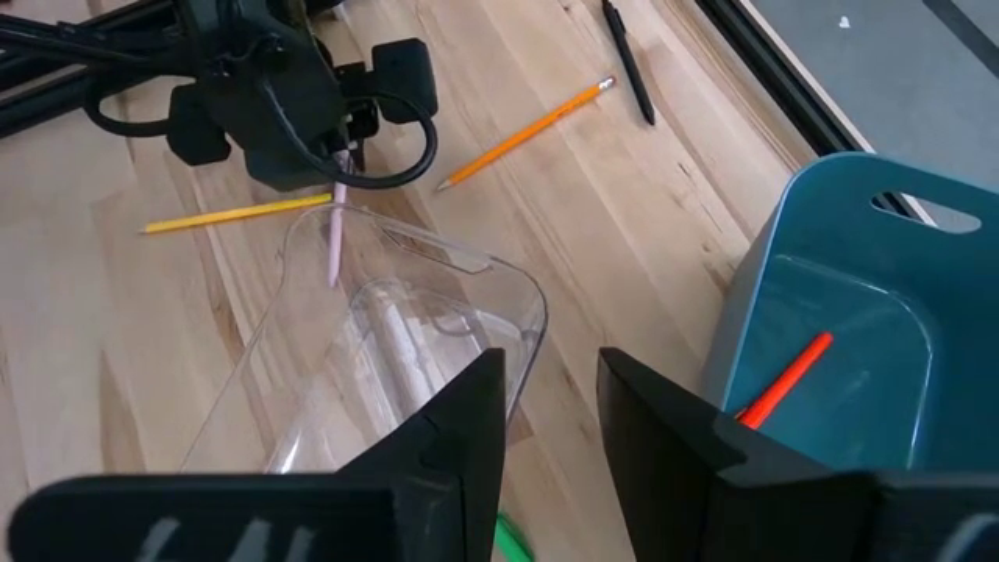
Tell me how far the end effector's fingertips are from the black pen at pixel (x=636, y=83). About 0.415 m.
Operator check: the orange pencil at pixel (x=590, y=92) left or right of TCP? Right.
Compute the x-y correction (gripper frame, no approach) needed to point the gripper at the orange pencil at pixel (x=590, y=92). Right by 0.063 m; up by 0.055 m.
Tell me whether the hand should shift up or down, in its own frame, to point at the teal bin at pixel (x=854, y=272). Down.
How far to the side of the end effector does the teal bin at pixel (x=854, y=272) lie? Right by 0.257 m.
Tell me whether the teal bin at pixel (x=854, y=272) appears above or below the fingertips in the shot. Above.
